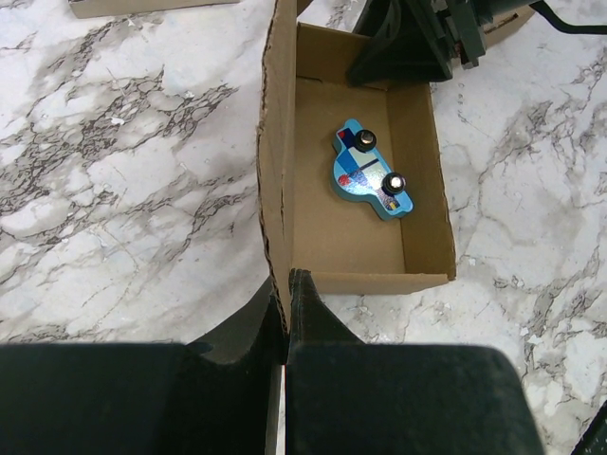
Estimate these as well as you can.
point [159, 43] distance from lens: 11.3 in.
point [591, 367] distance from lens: 11.7 in.
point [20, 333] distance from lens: 8.6 in.
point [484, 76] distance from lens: 14.0 in.
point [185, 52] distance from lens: 11.4 in.
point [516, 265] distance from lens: 12.1 in.
